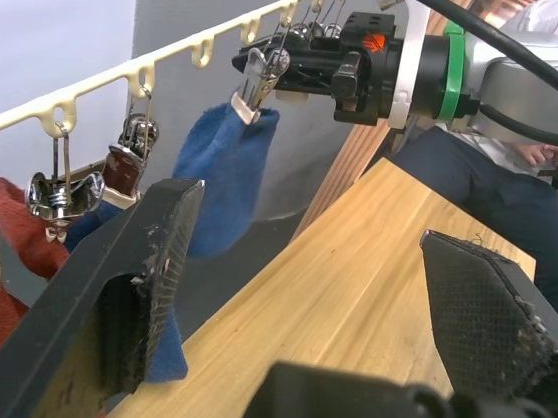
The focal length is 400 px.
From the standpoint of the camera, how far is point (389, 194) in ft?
1.710

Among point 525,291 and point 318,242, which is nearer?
point 525,291

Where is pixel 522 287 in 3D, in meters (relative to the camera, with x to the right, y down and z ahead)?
(0.044, 0.014, 0.071)

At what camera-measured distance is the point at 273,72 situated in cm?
20.0

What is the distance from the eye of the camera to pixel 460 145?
1015 millimetres

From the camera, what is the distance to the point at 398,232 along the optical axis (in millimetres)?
466

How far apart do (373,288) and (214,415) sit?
0.193 meters

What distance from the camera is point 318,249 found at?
0.436 meters

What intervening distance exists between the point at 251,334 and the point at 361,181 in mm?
284

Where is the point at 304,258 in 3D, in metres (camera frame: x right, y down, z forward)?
(0.027, 0.053, 0.426)

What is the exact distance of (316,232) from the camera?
45.8 centimetres

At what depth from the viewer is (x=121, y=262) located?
6.3 cm

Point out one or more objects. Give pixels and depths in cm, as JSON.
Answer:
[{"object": "metal clip", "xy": [255, 87], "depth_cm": 20.9}]

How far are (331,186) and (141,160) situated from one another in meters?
0.642

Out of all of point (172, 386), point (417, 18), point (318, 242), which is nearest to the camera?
point (417, 18)

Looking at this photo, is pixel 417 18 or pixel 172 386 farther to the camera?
pixel 172 386

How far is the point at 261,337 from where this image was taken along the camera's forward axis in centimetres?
35.2

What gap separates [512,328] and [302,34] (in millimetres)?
187
